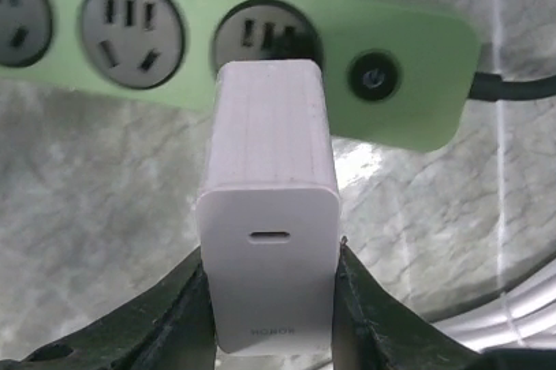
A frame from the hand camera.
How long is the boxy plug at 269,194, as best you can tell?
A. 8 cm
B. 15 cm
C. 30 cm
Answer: A. 8 cm
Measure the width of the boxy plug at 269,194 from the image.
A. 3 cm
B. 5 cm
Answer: A. 3 cm
